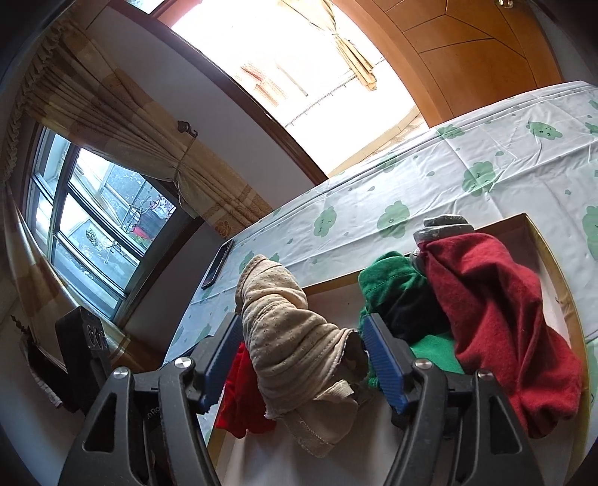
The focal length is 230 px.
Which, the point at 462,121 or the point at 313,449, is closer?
the point at 313,449

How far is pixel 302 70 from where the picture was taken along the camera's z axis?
83.56 inches

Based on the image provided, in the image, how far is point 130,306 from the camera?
149.2 centimetres

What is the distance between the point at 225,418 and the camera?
6.62 inches

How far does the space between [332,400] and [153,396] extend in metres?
0.100

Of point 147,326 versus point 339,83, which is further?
point 339,83

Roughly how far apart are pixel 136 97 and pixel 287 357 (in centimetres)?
140.5

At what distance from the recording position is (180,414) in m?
0.058

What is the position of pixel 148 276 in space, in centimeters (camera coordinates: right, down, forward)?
(-107.7, 12.9, 135.6)

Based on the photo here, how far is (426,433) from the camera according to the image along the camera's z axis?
0.165ft

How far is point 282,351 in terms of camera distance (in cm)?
13.4

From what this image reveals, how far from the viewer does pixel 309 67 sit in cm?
210.6

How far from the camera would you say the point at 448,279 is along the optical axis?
0.115m

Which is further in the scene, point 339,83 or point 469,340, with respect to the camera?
point 339,83

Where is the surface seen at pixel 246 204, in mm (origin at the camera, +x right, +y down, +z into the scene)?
(-296, -279, 1174)

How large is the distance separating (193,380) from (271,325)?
2.54 inches

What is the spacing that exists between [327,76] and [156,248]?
2637 millimetres
